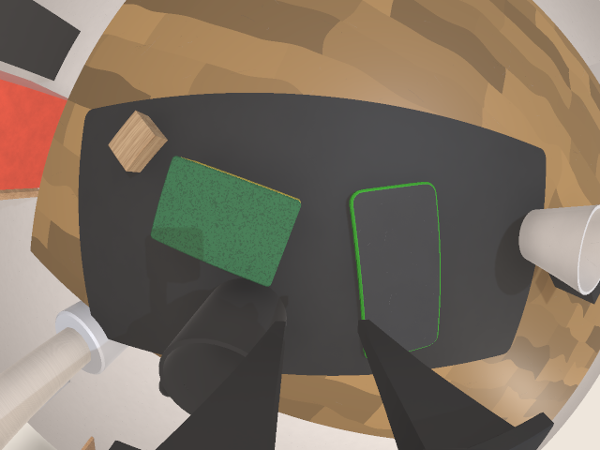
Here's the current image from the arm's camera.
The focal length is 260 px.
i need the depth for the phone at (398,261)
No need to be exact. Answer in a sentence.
It's 20 cm away.
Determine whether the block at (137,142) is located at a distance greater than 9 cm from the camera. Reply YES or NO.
YES
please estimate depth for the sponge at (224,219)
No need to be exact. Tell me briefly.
Approximately 17 cm.
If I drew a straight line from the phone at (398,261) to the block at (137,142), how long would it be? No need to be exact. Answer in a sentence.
I get 24 cm.
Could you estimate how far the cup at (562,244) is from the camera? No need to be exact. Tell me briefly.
Roughly 14 cm from the viewpoint.
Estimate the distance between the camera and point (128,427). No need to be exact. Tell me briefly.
Estimated at 121 cm.
